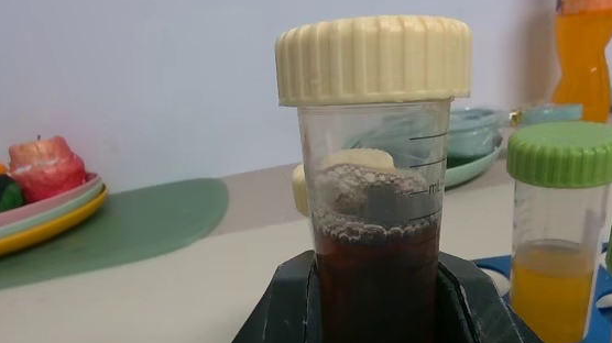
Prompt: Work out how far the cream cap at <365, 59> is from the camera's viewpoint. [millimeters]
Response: 64mm.

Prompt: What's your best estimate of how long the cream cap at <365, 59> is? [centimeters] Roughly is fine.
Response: 3cm.

